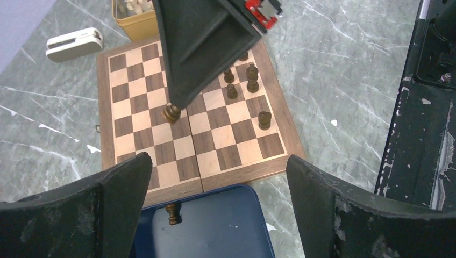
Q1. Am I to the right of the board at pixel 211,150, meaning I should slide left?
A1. yes

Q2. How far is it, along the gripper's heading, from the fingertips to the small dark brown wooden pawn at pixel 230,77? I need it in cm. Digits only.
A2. 20.6

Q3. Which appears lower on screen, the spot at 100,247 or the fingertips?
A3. the spot at 100,247

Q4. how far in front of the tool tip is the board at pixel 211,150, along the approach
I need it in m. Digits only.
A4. 0.103

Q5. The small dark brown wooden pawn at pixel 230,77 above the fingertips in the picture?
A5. yes

